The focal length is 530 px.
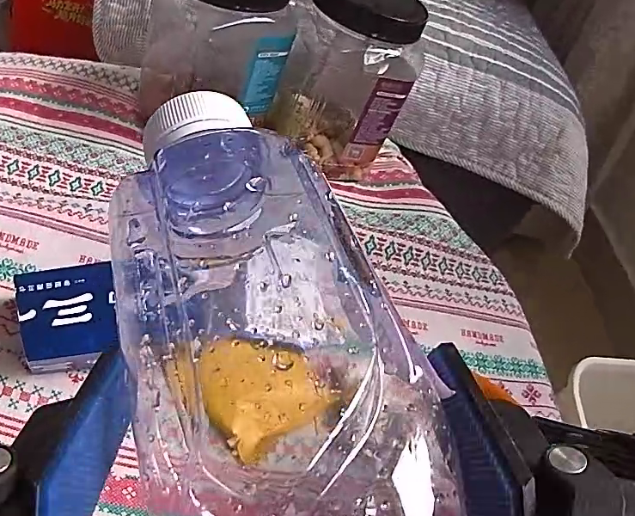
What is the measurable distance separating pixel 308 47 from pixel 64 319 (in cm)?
25.9

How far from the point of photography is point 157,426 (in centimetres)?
9.7

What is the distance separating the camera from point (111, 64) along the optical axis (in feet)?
1.485

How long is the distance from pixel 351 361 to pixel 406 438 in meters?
0.018

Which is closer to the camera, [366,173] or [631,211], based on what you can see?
[366,173]

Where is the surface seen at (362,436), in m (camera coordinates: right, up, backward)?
(0.008, -0.033, -0.093)

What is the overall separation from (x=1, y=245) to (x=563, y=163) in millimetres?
535

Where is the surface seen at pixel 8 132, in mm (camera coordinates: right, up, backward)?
(-249, 98, -366)

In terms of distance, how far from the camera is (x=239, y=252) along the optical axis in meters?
0.114

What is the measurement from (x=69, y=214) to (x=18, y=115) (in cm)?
12.3

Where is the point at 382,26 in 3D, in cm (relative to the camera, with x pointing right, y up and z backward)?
(4.9, 16.5, -35.3)

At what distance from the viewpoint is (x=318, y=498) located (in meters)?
0.087

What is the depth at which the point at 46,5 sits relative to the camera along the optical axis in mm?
727

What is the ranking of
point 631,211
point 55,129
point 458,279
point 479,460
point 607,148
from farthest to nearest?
point 631,211 → point 607,148 → point 458,279 → point 55,129 → point 479,460

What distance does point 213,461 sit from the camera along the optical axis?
9.1cm

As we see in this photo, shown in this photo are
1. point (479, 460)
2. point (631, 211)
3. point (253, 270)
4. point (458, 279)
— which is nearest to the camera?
point (479, 460)

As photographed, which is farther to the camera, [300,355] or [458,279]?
[458,279]

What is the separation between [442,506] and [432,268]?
0.359m

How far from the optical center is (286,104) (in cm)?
41.6

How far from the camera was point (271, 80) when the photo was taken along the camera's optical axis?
0.401m

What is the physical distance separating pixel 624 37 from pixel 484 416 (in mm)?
735

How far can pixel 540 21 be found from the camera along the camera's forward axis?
29.12 inches
